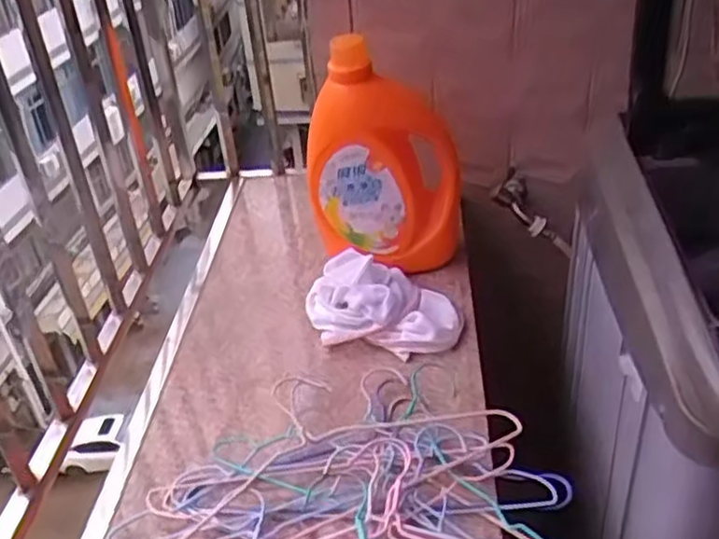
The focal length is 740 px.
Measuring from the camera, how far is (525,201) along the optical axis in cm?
127.9

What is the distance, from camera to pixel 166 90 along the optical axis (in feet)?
4.330

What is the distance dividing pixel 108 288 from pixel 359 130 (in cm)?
44.0

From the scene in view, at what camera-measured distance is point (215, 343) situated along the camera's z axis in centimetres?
115.7

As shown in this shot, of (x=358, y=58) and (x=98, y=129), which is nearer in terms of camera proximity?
(x=358, y=58)

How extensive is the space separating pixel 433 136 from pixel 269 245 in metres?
0.399

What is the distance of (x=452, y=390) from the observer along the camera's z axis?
90.1 cm

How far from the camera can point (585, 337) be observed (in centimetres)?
97.4

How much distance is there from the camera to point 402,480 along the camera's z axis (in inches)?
30.17

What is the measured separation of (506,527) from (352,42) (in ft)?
1.958

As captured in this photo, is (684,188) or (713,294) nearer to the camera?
(684,188)

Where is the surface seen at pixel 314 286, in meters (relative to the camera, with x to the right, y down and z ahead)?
(-0.066, 0.025, 1.067)

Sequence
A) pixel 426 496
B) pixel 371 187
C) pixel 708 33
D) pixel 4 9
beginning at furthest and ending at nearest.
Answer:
pixel 708 33 > pixel 371 187 > pixel 4 9 > pixel 426 496

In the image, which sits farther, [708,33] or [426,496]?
[708,33]

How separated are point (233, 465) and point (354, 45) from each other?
53.0 cm

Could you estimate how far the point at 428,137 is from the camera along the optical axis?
996mm

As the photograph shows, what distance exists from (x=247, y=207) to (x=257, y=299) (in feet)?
0.905

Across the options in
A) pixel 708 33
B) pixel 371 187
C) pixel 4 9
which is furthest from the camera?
pixel 708 33

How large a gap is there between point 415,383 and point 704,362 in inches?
12.96

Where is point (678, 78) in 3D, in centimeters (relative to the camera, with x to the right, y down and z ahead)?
(48.4, -29.0, 111.6)

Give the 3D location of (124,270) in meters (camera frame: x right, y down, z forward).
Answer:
(-0.371, 0.002, 1.162)

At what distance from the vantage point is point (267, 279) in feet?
3.842

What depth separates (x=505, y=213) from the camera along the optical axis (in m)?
1.217
